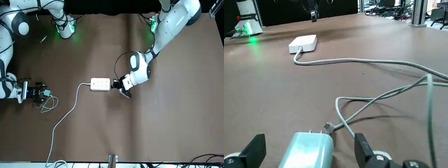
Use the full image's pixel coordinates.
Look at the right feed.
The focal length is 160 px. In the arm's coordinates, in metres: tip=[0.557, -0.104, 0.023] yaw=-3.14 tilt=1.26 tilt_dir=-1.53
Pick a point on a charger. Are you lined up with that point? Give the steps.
Charger: pixel (307, 154)
Spot straight below the gripper: (311, 135)
Gap right in the picture ~ -0.002 m
Gap up in the picture ~ -0.022 m
Picture right, in the arm's axes = (cos(yaw), sin(yaw)) = (cos(-3.14), sin(-3.14)) = (-1.000, -0.002)
Picture up, in the arm's axes = (-sin(yaw), cos(yaw)) = (0.002, -1.000)
Move = gap right * picture right + gap up * picture up = -0.002 * (-1.000, -0.002) + (-0.022) * (0.002, -1.000) = (0.002, 0.022) m
Goal = tip + move = (0.557, -0.104) + (0.002, 0.022) = (0.559, -0.082) m
Distance to move = sqrt(0.002**2 + 0.022**2) = 0.022 m
Lined up (within 0.02 m)? 0.022 >= 0.02, so no
